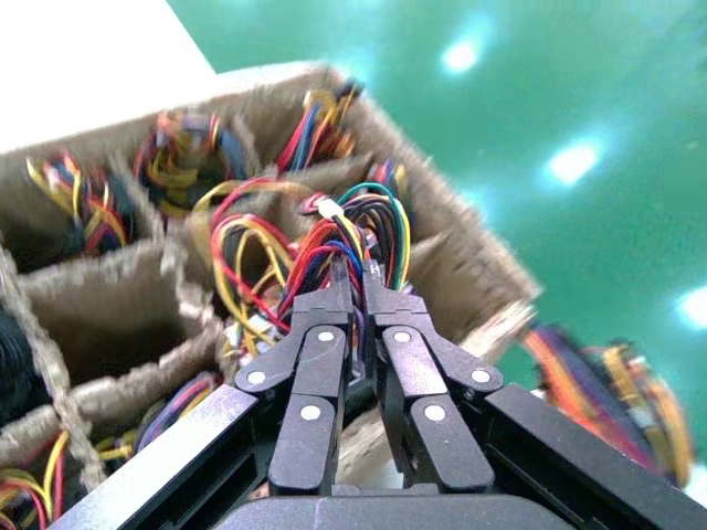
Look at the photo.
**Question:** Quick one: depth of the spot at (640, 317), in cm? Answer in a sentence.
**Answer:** The spot at (640, 317) lies at roughly 171.7 centimetres from the camera.

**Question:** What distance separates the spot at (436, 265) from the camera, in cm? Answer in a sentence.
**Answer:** In this image, the depth of the spot at (436, 265) is roughly 39.8 centimetres.

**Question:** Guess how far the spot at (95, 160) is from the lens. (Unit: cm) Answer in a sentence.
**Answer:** From where the picture was taken, the spot at (95, 160) is about 31.9 centimetres away.

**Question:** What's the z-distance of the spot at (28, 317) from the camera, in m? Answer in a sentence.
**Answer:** The z-distance from the camera to the spot at (28, 317) is 0.256 metres.

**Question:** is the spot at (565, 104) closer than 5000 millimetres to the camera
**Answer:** Yes

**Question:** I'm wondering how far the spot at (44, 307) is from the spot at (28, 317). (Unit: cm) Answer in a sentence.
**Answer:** Measured in 3D, the distance from the spot at (28, 317) to the spot at (44, 307) is 2.2 centimetres.

